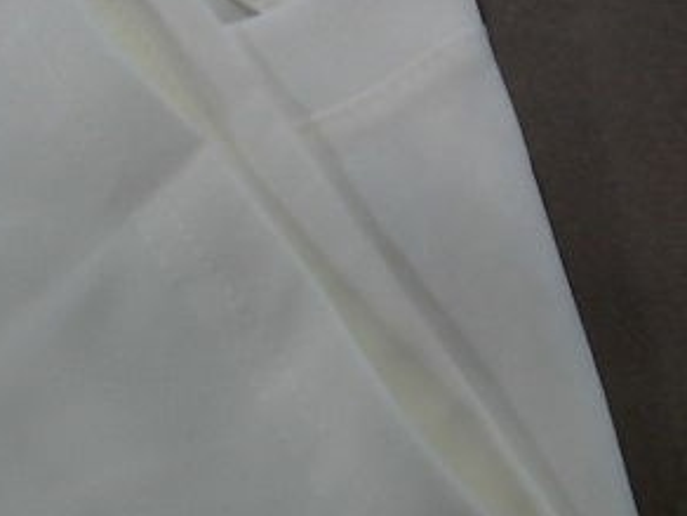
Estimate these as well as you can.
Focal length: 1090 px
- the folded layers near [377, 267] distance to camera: 17.5 cm.
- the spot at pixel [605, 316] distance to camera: 16.4 cm.
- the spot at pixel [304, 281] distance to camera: 17.9 cm.
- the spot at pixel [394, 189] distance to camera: 17.6 cm.
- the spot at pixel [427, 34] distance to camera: 17.8 cm.
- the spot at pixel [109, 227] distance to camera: 19.0 cm.
